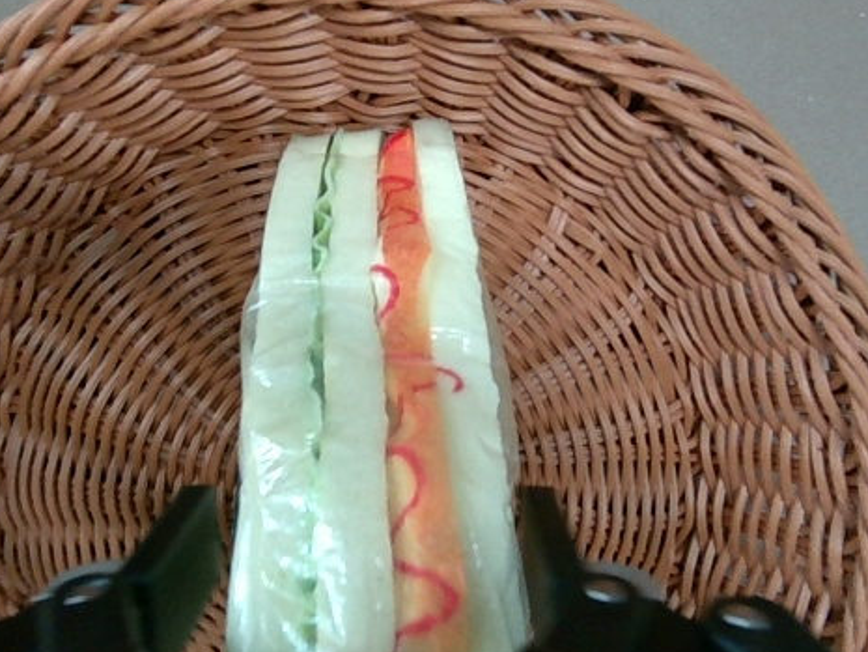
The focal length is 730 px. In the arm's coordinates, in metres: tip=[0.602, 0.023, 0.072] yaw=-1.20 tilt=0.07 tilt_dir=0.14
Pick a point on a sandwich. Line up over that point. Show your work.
Sandwich: at (376, 441)
Spot straight below the gripper: (373, 514)
Offset right in the picture ~ 0.002 m
Offset up in the picture ~ 0.024 m
Picture right, in the arm's axes = (cos(yaw), sin(yaw)) = (cos(-1.20), sin(-1.20)) = (0.362, -0.932)
Picture up, in the arm's axes = (-sin(yaw), cos(yaw)) = (0.932, 0.362)
Move = offset right * picture right + offset up * picture up = 0.002 * (0.362, -0.932) + 0.024 * (0.932, 0.362) = (0.023, 0.007) m
Target = tip + move = (0.602, 0.023) + (0.023, 0.007) = (0.625, 0.030) m
Length of the move = sqrt(0.023**2 + 0.007**2) = 0.024 m
Lined up before the move (within 0.02 m)? 0.024 >= 0.02, so no
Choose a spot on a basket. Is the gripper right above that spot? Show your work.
Basket: at (14, 292)
Spot straight below the gripper: (373, 514)
Offset right in the picture ~ -0.105 m
Offset up in the picture ~ 0.046 m
Picture right, in the arm's axes = (cos(yaw), sin(yaw)) = (cos(-1.20), sin(-1.20)) = (0.362, -0.932)
Picture up, in the arm's axes = (-sin(yaw), cos(yaw)) = (0.932, 0.362)
Move = offset right * picture right + offset up * picture up = -0.105 * (0.362, -0.932) + 0.046 * (0.932, 0.362) = (0.005, 0.115) m
Target = tip + move = (0.602, 0.023) + (0.005, 0.115) = (0.607, 0.138) m
Length of the move = sqrt(0.005**2 + 0.115**2) = 0.115 m
Lined up (within 0.02 m)? 0.115 >= 0.02, so no
